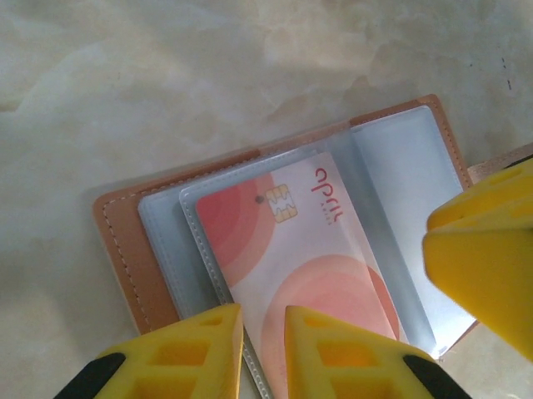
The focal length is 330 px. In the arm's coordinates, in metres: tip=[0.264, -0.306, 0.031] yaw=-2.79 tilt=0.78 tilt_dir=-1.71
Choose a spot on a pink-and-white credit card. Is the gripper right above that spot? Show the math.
Pink-and-white credit card: pixel (308, 249)
Spot straight below the gripper: (253, 318)
Offset right in the image: about 0.019 m
Offset up in the image: about 0.022 m
Image right, in the arm's axes = (cos(yaw), sin(yaw)) = (cos(-2.79), sin(-2.79)) = (-0.939, -0.344)
Image up, in the arm's axes = (-sin(yaw), cos(yaw)) = (0.344, -0.939)
Move = offset right * image right + offset up * image up = 0.019 * (-0.939, -0.344) + 0.022 * (0.344, -0.939) = (-0.010, -0.027) m
Goal = tip + move = (0.264, -0.306) + (-0.010, -0.027) = (0.254, -0.333) m
Distance to move = sqrt((-0.010)^2 + (-0.027)^2) = 0.029 m
Lined up (within 0.02 m)? 0.029 >= 0.02, so no
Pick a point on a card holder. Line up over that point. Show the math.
Card holder: pixel (125, 241)
Spot straight below the gripper: (253, 318)
Offset right in the image: about -0.038 m
Offset up in the image: about 0.022 m
Image right, in the arm's axes = (cos(yaw), sin(yaw)) = (cos(-2.79), sin(-2.79)) = (-0.939, -0.344)
Image up, in the arm's axes = (-sin(yaw), cos(yaw)) = (0.344, -0.939)
Move = offset right * image right + offset up * image up = -0.038 * (-0.939, -0.344) + 0.022 * (0.344, -0.939) = (0.043, -0.008) m
Goal = tip + move = (0.264, -0.306) + (0.043, -0.008) = (0.307, -0.314) m
Distance to move = sqrt(0.043^2 + (-0.008)^2) = 0.044 m
Lined up to begin with (within 0.02 m)? 0.044 >= 0.02, so no
